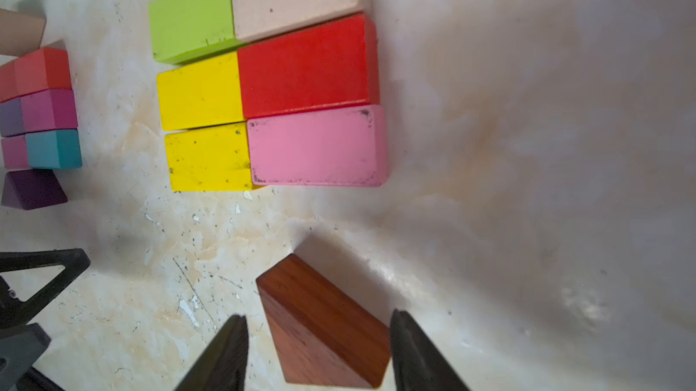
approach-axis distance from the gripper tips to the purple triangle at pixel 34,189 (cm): 15
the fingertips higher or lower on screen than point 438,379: higher
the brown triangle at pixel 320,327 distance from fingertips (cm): 2
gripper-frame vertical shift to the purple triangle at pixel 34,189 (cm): down: 4
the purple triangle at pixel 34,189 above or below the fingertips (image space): above
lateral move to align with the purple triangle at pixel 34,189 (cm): left: 25
